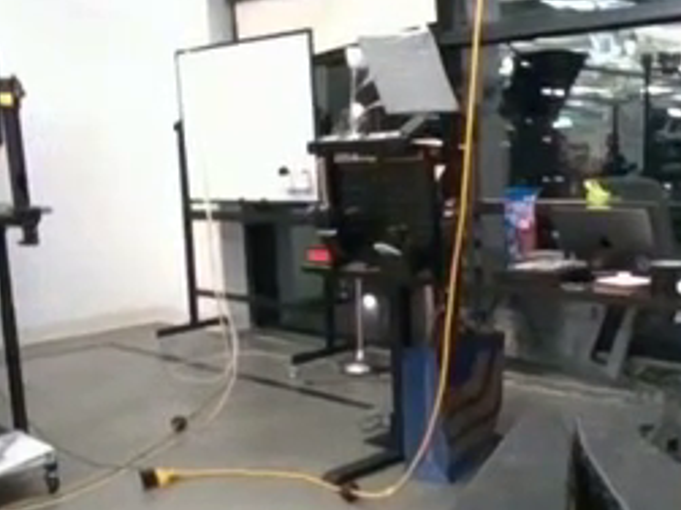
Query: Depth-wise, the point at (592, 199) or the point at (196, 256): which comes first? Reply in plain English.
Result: The point at (592, 199) is closer to the camera.
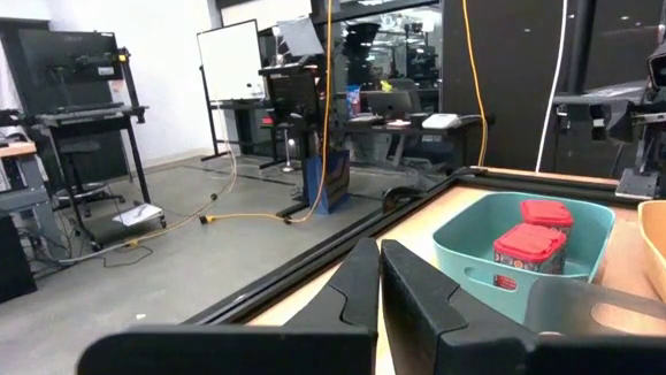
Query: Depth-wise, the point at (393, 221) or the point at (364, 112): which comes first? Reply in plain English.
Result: The point at (393, 221) is closer to the camera.
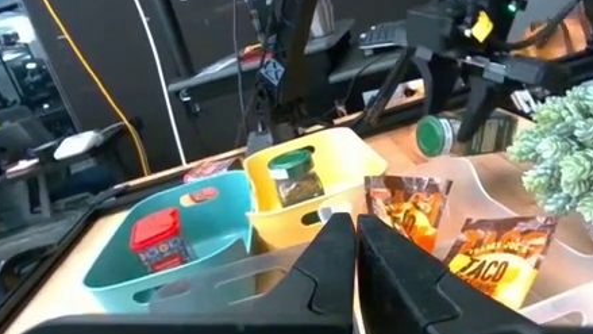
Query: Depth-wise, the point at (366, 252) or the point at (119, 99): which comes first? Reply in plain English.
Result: The point at (366, 252) is closer to the camera.
